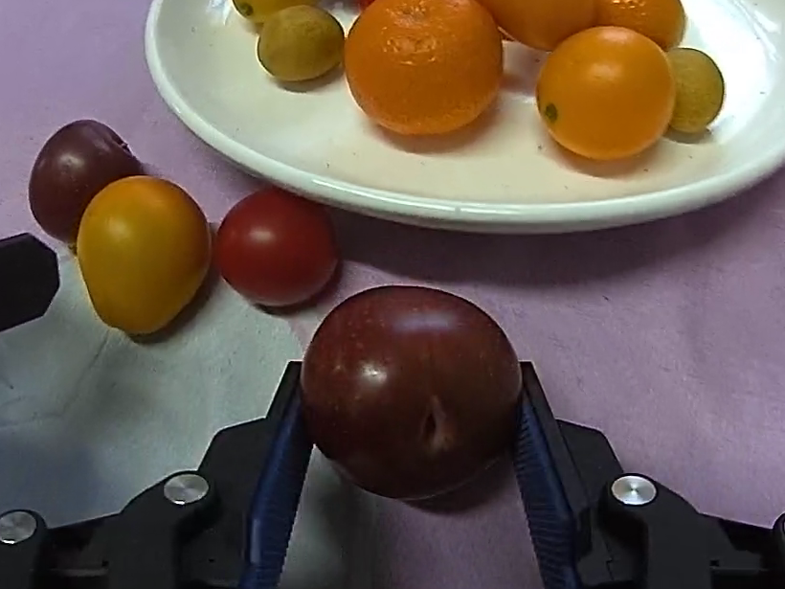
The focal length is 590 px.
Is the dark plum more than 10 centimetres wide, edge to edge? no
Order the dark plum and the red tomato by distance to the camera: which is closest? the dark plum
